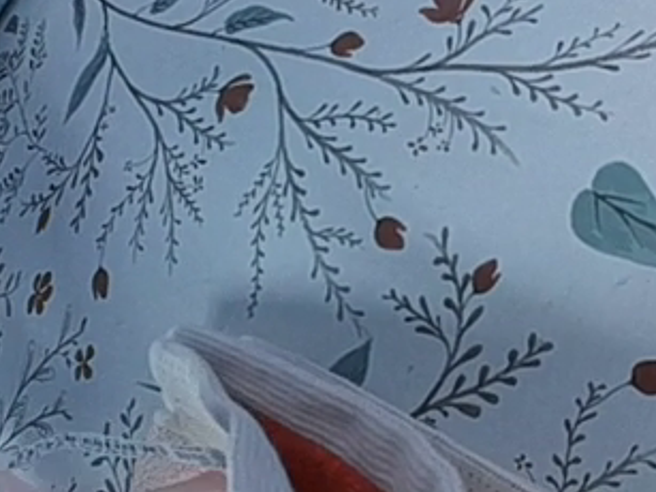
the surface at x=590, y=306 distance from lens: 13.4cm
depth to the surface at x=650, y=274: 12.8cm
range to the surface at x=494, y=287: 14.8cm
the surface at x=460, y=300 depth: 15.2cm
